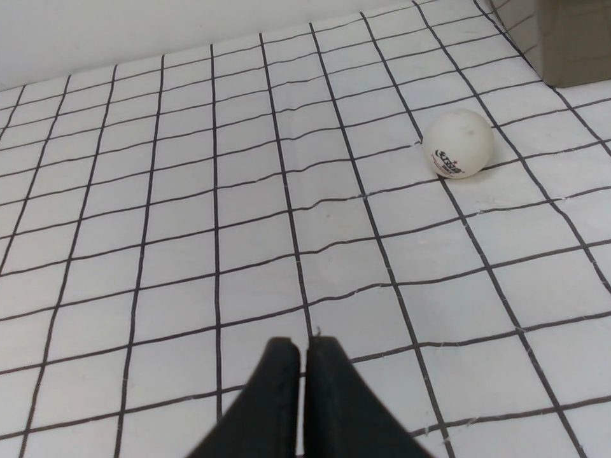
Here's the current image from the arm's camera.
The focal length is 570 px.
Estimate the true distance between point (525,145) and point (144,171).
The real-world distance between point (525,145) and point (144,171) is approximately 25.5 centimeters.
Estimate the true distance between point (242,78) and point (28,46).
The real-world distance between point (242,78) and point (28,46) is approximately 21.1 centimeters.
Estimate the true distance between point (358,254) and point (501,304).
The real-world distance between point (358,254) and point (501,304) is approximately 7.8 centimeters.
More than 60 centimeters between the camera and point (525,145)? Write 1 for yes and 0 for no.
0
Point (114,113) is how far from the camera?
Point (114,113) has a depth from the camera of 47.7 centimeters.
